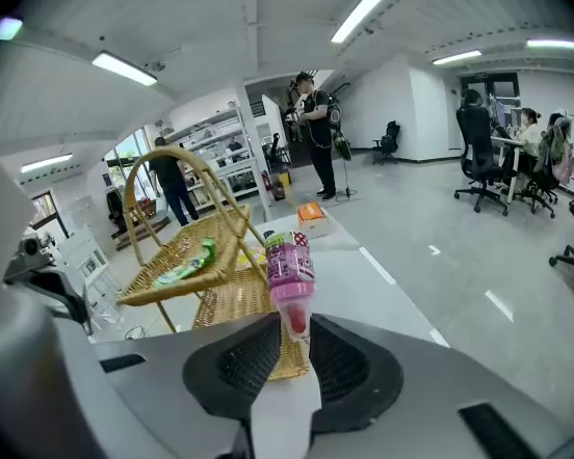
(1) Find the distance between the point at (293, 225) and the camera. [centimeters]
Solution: 65.9 cm
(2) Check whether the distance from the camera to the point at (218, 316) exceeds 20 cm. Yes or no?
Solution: yes
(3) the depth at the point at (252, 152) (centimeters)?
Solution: 326.4 cm
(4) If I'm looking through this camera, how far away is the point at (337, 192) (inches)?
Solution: 88.6 in
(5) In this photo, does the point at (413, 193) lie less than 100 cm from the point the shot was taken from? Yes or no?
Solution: no
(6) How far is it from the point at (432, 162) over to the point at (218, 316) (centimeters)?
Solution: 497.6 cm
